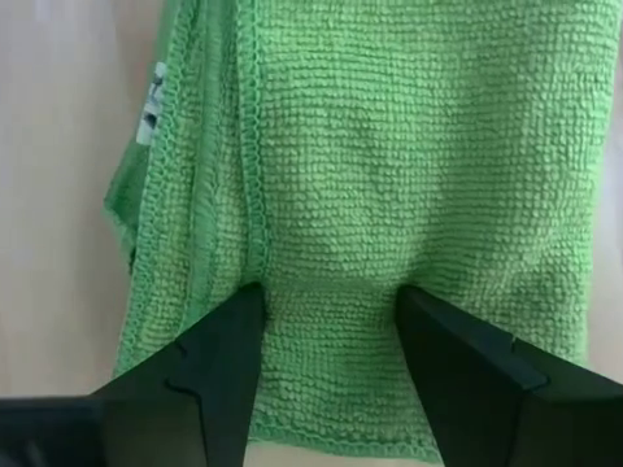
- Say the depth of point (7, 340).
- 9.3 centimeters
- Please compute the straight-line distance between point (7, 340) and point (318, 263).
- 7.3 centimeters
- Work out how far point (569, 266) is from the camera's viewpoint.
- 9.8 centimeters
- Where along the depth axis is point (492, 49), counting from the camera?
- 9.4 centimeters
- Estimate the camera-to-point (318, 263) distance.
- 9.5 centimeters
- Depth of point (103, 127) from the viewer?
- 9.5 centimeters
